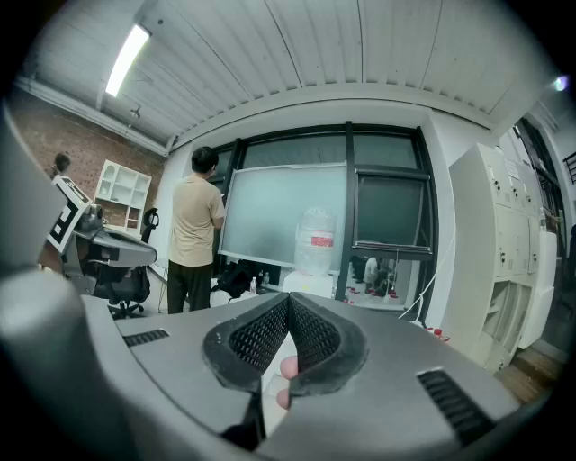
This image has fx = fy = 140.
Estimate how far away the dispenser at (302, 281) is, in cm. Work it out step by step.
Physical size: about 29.1 cm
Opposite edges: (285, 279), (332, 286)
Size in pixels = sqrt((332 - 285)^2 + (286 - 279)^2) = 48 px
Depth = focal length * physical size / size in pixels = 140 * 29.1 / 48 = 84.9 cm
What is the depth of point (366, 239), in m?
1.283
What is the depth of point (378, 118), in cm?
118.6
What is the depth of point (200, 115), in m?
1.765
